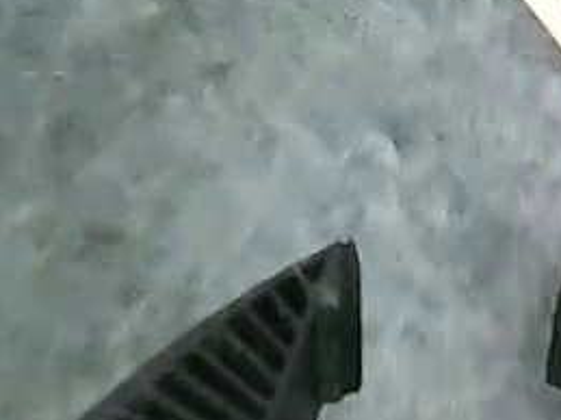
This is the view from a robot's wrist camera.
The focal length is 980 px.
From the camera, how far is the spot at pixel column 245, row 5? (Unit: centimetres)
17.7

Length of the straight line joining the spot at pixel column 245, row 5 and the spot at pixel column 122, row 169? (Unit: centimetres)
3.7

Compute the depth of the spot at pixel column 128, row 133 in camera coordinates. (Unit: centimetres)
18.1

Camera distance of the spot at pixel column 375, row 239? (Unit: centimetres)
18.0

